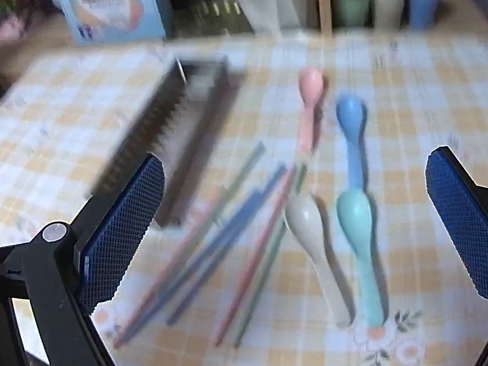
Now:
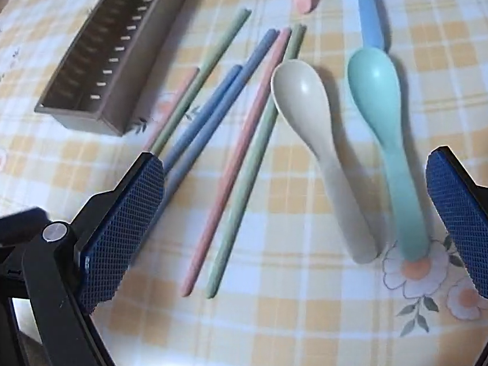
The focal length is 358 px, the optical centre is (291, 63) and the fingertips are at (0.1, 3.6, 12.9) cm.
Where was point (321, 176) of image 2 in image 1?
[315, 271]
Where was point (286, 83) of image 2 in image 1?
[294, 210]
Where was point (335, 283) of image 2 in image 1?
[321, 340]
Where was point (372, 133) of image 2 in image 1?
[350, 246]
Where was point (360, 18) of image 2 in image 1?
[347, 162]
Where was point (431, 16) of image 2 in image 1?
[399, 162]
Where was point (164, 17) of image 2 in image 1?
[194, 138]
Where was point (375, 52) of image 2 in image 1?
[357, 193]
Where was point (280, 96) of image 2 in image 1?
[289, 218]
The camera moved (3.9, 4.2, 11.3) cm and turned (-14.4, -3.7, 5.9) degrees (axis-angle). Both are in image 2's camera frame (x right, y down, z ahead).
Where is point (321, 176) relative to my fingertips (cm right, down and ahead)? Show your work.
Match in image 1: (315, 271)
Lens distortion: too large to triangulate
Depth by eye ≈ 22.2 cm
Right of the camera ≈ 1.9 cm
Down from the camera ≈ 7.3 cm
Offset = (right, down, depth) - fingertips = (1.9, 7.3, 22.2) - (0.1, 3.6, 12.9) = (1.8, 3.7, 9.3) cm
Would closing now pinch that exact spot? no
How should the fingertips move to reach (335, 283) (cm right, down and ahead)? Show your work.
Match in image 1: (321, 340)
Lens distortion: too large to triangulate
Depth by eye ≈ 17.5 cm
Right of the camera ≈ 2.5 cm
Down from the camera ≈ 12.6 cm
Offset = (right, down, depth) - fingertips = (2.5, 12.6, 17.5) - (0.1, 3.6, 12.9) = (2.4, 9.0, 4.6) cm
Would closing now pinch that exact spot? no
